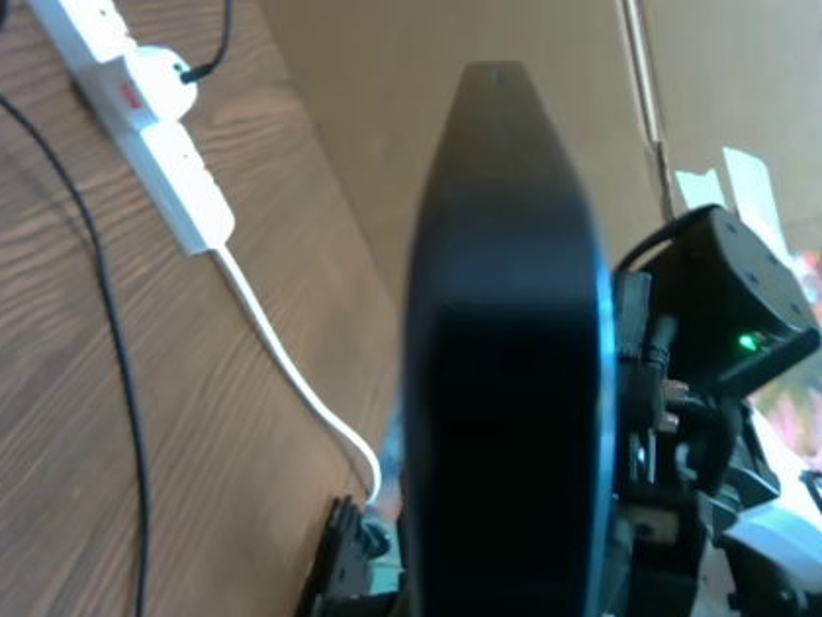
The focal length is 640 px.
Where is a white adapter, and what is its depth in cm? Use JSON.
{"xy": [126, 75], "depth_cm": 43.3}
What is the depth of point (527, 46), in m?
0.783
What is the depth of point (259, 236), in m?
0.639
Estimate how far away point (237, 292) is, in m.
0.578
